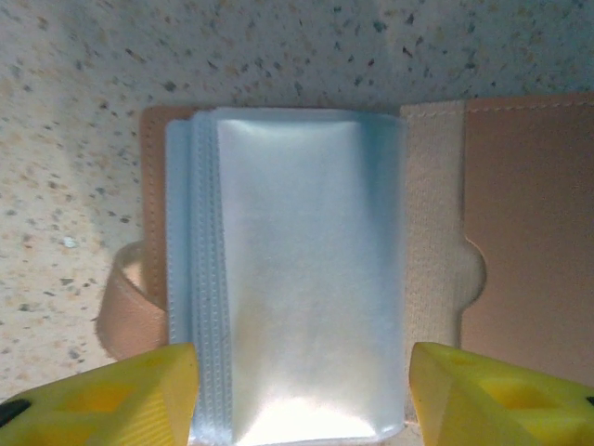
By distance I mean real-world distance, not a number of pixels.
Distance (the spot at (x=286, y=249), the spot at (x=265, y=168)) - 1 inch
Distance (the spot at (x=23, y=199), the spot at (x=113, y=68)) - 2 inches
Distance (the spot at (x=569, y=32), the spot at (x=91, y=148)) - 6 inches
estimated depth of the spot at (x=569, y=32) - 5 inches
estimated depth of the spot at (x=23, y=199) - 5 inches
